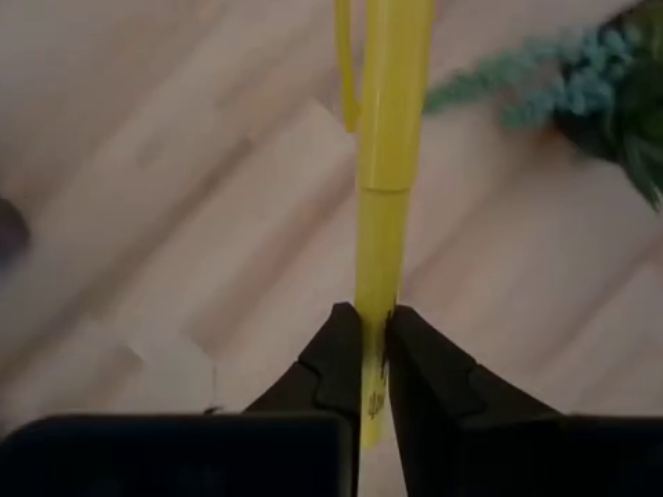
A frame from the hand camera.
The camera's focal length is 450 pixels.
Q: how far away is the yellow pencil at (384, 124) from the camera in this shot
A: The yellow pencil at (384, 124) sits about 8.1 cm away.
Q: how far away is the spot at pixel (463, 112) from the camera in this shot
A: The spot at pixel (463, 112) sits about 31.0 cm away.
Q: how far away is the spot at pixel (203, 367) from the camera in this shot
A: The spot at pixel (203, 367) sits about 31.0 cm away.
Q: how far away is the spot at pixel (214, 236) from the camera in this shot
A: The spot at pixel (214, 236) sits about 29.7 cm away.
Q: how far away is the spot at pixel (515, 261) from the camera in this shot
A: The spot at pixel (515, 261) sits about 33.6 cm away.
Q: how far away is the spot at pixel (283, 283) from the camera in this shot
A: The spot at pixel (283, 283) sits about 31.0 cm away.
